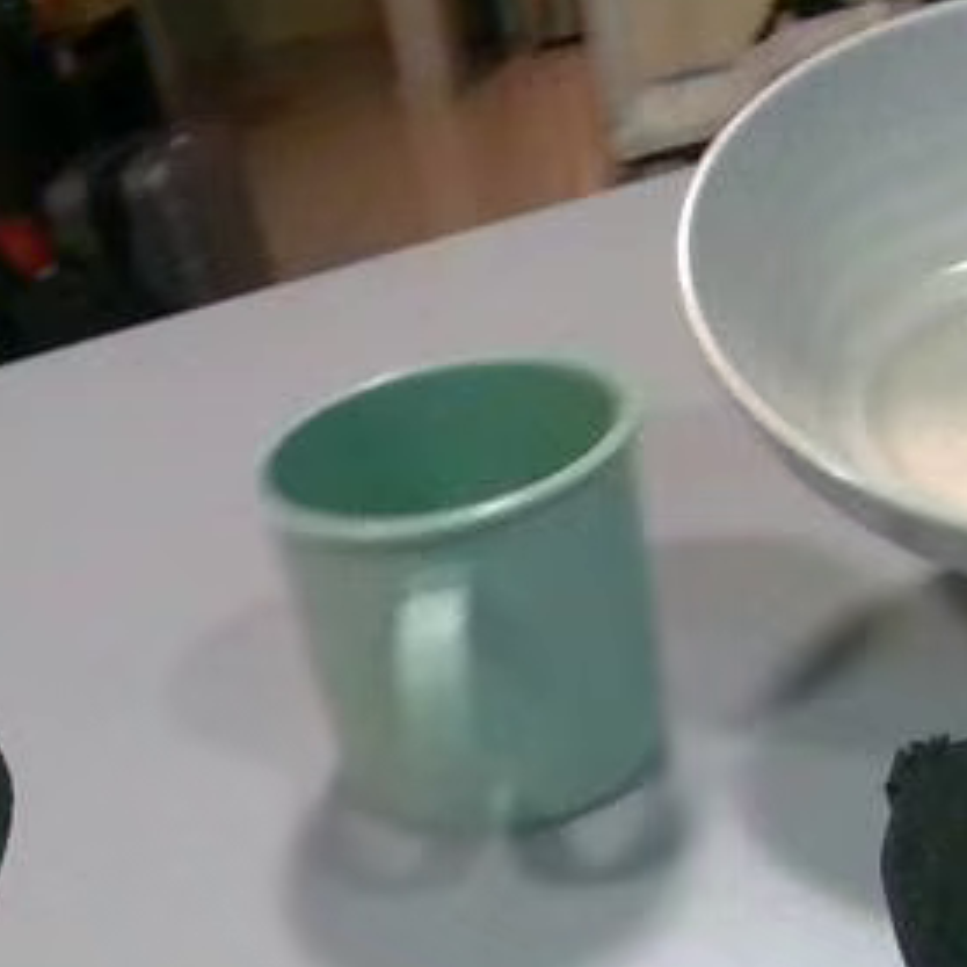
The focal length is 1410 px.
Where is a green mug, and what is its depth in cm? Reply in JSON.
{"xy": [499, 520], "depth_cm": 26.0}
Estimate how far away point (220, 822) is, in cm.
33.6
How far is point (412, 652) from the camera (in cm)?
27.1
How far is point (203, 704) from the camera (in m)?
0.374
